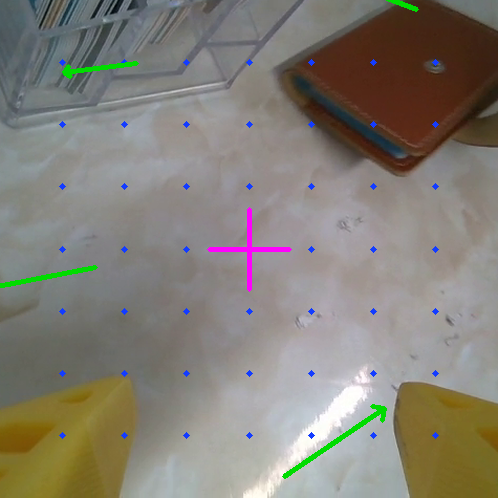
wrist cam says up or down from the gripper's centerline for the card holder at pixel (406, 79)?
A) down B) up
B
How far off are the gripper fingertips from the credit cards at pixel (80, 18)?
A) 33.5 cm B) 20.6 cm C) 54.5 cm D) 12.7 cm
D
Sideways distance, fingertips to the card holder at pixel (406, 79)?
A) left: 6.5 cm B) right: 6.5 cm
B
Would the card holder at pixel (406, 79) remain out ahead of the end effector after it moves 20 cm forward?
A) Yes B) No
B
